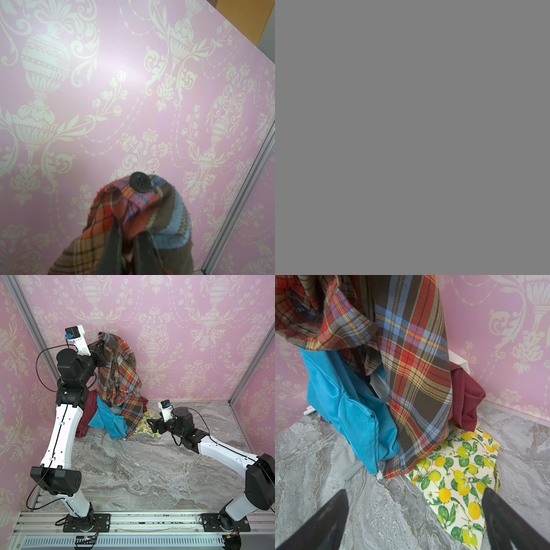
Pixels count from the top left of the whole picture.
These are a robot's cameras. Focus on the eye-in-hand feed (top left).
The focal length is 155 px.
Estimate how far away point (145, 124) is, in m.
0.419
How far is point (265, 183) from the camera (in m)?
0.683
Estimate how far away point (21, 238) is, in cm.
36.8
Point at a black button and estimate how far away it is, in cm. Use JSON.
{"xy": [139, 181], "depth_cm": 8.8}
